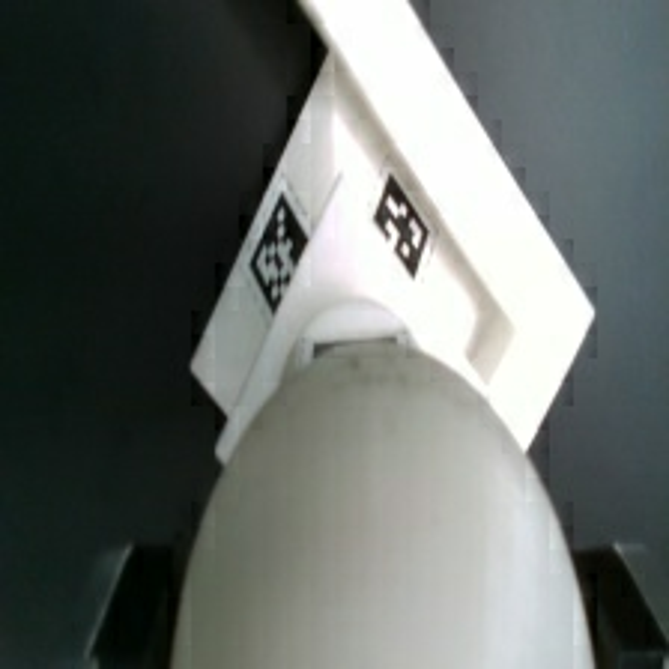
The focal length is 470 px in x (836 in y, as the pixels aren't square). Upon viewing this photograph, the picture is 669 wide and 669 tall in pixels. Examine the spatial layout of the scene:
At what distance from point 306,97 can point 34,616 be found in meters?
0.172

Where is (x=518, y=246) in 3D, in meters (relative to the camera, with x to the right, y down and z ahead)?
(0.062, -0.016, 0.164)

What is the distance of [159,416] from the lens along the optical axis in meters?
0.196

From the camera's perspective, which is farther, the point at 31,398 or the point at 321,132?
the point at 31,398

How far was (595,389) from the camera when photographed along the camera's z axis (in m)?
0.202

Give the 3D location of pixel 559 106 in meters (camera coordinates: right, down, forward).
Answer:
(0.086, -0.049, 0.186)

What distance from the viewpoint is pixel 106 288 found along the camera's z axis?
188 millimetres

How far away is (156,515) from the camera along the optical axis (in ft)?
0.661

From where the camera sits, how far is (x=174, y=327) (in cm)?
19.1

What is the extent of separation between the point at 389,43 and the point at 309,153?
38 millimetres

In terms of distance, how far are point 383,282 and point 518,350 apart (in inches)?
2.65

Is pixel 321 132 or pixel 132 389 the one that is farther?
pixel 132 389

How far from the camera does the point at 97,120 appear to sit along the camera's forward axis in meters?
0.180

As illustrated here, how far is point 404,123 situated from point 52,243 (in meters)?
0.138

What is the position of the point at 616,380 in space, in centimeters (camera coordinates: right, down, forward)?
(11.8, 1.2, 20.2)

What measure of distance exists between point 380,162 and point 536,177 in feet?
0.215

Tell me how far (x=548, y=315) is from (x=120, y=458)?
0.171 meters

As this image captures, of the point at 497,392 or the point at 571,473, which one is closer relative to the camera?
the point at 497,392

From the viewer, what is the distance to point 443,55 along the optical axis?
18.2 centimetres

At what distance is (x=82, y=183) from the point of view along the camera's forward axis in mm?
182

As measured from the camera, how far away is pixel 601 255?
0.637ft
